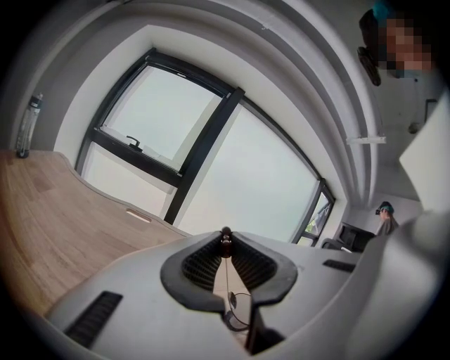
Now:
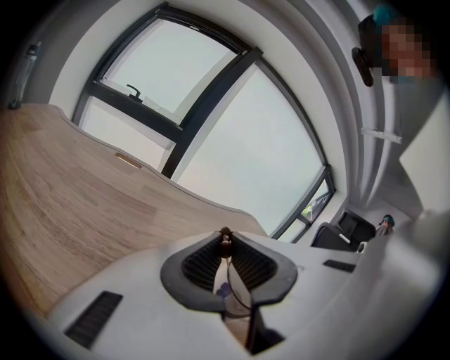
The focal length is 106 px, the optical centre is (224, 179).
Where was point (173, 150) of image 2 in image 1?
[175, 195]
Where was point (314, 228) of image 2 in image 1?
[320, 243]
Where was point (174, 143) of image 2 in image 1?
[175, 188]
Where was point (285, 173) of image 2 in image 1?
[282, 197]
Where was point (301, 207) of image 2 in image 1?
[304, 223]
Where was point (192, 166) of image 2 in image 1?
[193, 205]
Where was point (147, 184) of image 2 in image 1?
[160, 238]
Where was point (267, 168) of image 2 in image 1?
[263, 196]
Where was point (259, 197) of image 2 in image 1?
[260, 224]
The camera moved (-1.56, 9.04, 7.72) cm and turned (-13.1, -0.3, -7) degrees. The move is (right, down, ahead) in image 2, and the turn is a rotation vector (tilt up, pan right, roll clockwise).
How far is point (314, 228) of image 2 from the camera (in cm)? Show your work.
Match in image 1: (320, 243)
Lens distortion: too large to triangulate
Depth by eye: about 160.6 cm
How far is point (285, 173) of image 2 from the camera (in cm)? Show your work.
Match in image 1: (282, 197)
Lens distortion: too large to triangulate
Depth by eye: about 108.1 cm
